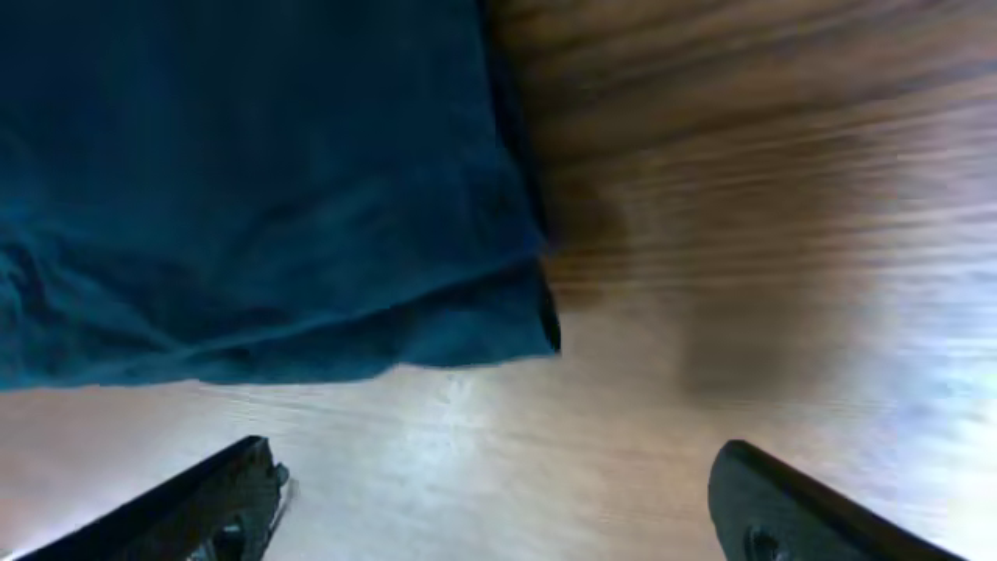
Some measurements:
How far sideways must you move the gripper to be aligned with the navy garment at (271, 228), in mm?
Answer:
66 millimeters to the left.
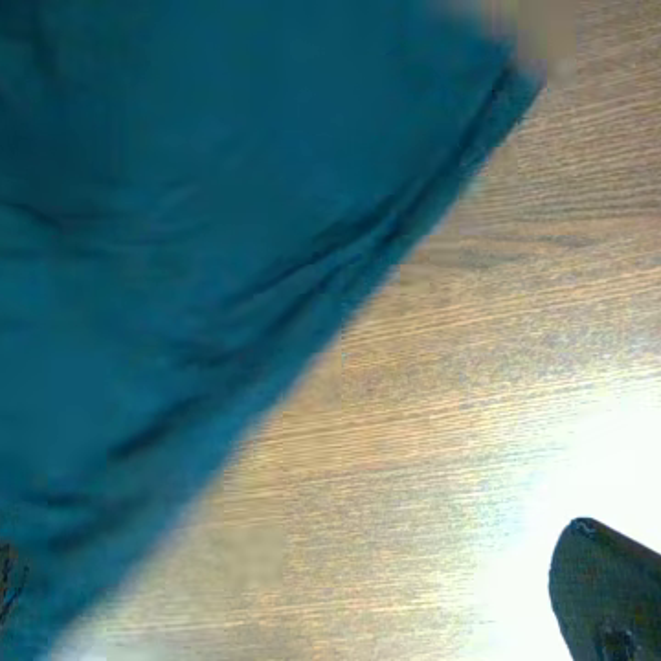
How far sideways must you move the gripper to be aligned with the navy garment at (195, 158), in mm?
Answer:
50 millimeters to the left.
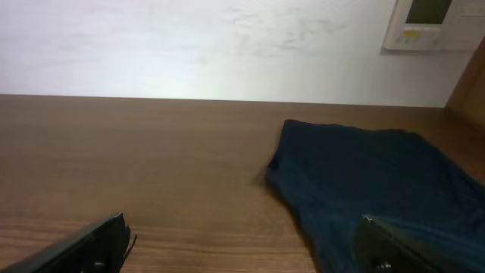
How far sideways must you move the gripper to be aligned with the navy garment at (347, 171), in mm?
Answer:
169 millimeters to the right.
